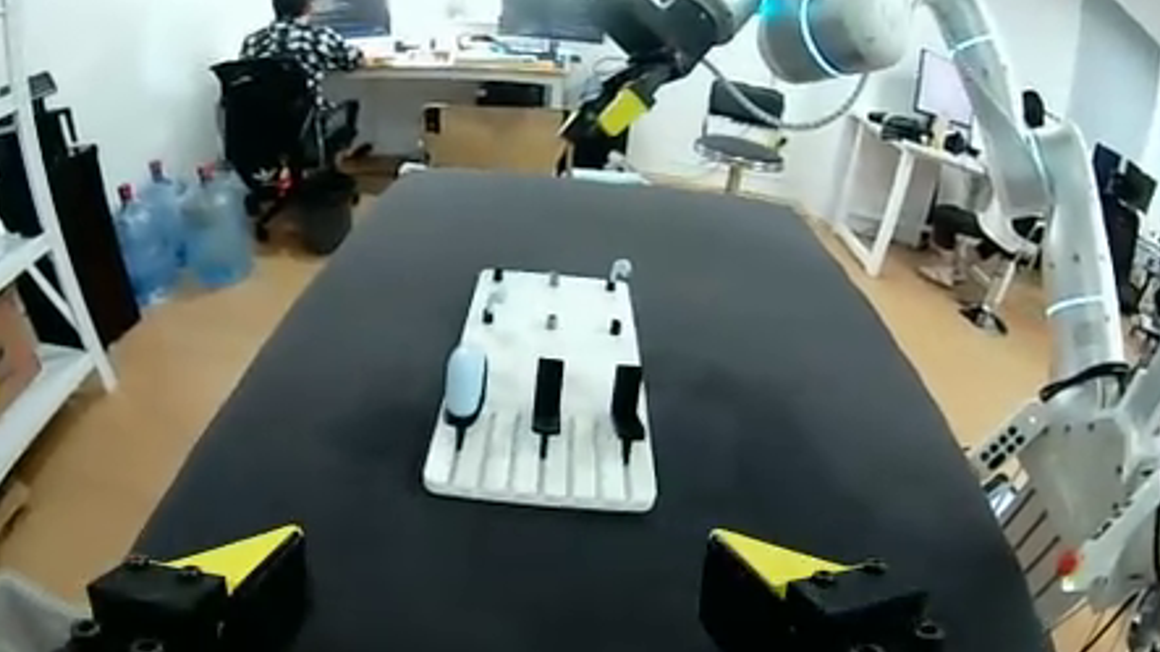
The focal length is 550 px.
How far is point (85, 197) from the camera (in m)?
1.377
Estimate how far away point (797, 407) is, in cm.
43.8
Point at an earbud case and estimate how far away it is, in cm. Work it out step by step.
Location: (464, 383)
Edges: (460, 428), (470, 345)
Apparent size = sqrt((470 - 460)^2 + (428 - 345)^2) = 84 px
Physical size ≈ 5.8 cm
Depth = focal length * physical size / apparent size = 550 * 5.8 / 84 = 38.0 cm
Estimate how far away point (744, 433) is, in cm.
41.2
